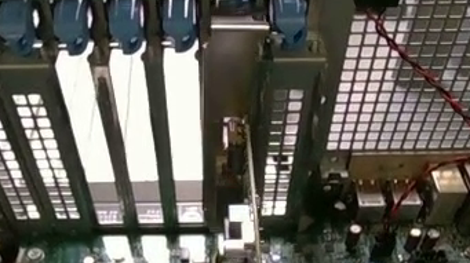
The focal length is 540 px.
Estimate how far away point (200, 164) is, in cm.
25.2
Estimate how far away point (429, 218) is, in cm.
27.2
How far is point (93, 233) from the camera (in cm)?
28.0
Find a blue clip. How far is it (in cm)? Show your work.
Position in the image: (69, 19)
Edges: (53, 24), (91, 24)
Apparent size = 91 - 53 = 38 px
Physical size ≈ 1.4 cm
Distance = focal length * physical size / apparent size = 540 * 1.4 / 38 = 19.9 cm
